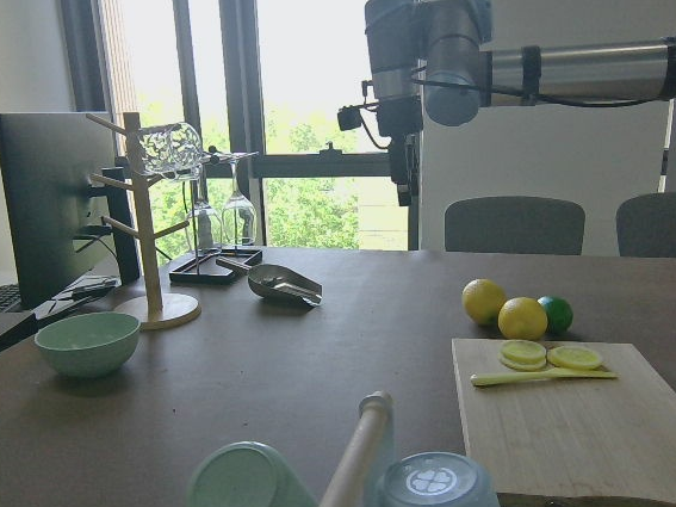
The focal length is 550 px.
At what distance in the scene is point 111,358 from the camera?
0.72 metres

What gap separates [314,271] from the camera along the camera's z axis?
119.6 centimetres

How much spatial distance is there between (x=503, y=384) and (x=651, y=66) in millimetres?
468

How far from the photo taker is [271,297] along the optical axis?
1.01 meters

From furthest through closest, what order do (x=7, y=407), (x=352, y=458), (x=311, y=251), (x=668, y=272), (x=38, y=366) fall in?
1. (x=311, y=251)
2. (x=668, y=272)
3. (x=38, y=366)
4. (x=7, y=407)
5. (x=352, y=458)

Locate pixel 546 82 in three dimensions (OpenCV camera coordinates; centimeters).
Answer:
(28.8, -23.5, 77.8)

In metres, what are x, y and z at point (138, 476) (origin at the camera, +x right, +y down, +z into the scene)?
(-0.193, 0.216, 0.528)

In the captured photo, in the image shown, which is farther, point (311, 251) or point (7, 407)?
point (311, 251)

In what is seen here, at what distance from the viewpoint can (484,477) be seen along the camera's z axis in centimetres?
26.5

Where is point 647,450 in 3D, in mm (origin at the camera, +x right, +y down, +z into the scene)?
(299, 190, 534)

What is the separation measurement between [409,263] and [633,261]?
1.555 ft

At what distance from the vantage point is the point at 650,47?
2.470ft

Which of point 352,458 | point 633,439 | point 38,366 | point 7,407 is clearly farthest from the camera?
point 38,366

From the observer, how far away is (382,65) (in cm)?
82.8

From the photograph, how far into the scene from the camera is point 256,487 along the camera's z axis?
272mm

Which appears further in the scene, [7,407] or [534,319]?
[534,319]

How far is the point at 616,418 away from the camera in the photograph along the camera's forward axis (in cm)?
59.1

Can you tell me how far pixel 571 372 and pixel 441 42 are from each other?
1.571ft

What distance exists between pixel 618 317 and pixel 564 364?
262 millimetres

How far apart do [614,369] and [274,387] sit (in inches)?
16.77

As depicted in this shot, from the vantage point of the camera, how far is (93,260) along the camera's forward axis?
1.16 meters

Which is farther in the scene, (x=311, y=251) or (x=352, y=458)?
(x=311, y=251)

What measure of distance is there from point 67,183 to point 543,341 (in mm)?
886
